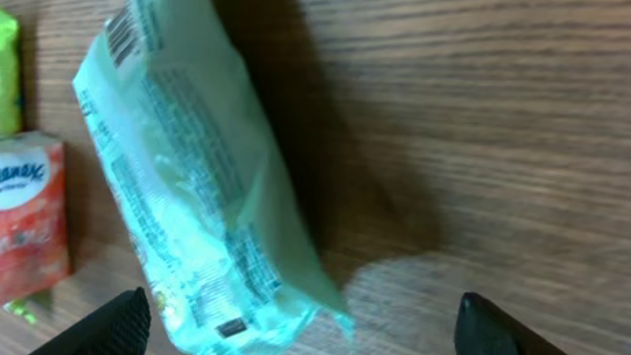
**whats closer to the camera pixel (51, 253) or pixel (418, 316)
Use a full sentence.**
In this photo, of pixel (51, 253) and pixel (418, 316), the one closer to the camera is pixel (418, 316).

**Please tell me the depth of pixel (462, 2) as seen from the camera. Roughly is fine. Use a full sentence.**
Pixel (462, 2) sits 11 cm from the camera.

**What distance is pixel (86, 71) from the camera at? Roughly is fine. Use a full sentence.**
Pixel (86, 71) appears at a camera distance of 13 cm.

**How far from the camera would you say pixel (157, 56) is? Roughly is fine. Use a full sentence.**
Measured from the camera, pixel (157, 56) is 11 cm away.

**I want to know how far pixel (221, 105) is from the camera. Roughly is fine. Use a full sentence.**
Pixel (221, 105) has a depth from the camera of 12 cm.

